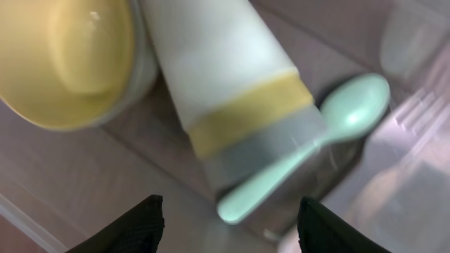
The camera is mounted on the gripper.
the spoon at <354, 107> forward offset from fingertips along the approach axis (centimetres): 7.6
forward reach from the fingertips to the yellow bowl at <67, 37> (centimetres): 11.9
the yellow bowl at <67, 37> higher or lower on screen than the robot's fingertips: higher
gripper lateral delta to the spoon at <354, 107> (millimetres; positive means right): 88
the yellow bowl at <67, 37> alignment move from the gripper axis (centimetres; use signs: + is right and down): (-12.4, -5.7)
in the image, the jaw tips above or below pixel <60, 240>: above
